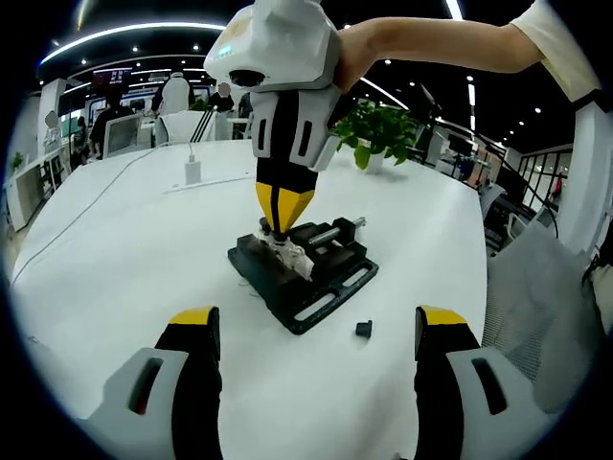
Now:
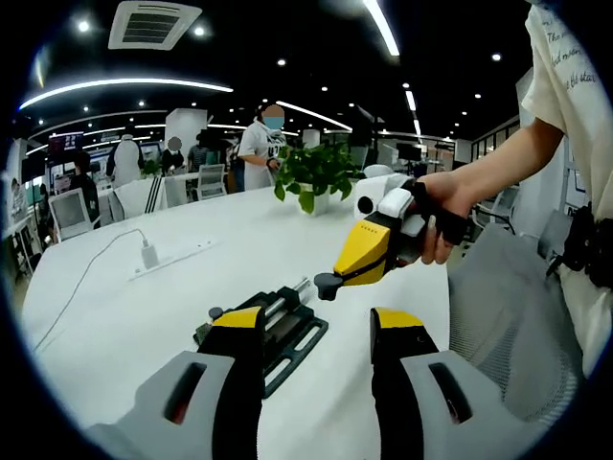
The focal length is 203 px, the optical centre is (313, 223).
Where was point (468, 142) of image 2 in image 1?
[519, 154]
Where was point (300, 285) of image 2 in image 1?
[356, 221]
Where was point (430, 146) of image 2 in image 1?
[481, 146]
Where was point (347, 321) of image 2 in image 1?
[395, 270]
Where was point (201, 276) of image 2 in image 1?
[246, 198]
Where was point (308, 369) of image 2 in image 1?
[355, 307]
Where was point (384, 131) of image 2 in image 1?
[439, 119]
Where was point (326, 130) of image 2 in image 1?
[381, 104]
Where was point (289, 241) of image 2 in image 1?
[341, 188]
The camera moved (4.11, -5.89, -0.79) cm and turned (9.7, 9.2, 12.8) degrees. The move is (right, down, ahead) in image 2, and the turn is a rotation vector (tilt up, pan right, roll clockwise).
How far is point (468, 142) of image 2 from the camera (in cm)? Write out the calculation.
In image 1: (519, 154)
Lens distortion: too large to triangulate
Estimated depth ≈ 416.5 cm
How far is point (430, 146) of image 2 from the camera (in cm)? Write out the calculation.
In image 1: (481, 146)
Lens distortion: too large to triangulate
Estimated depth ≈ 483.4 cm
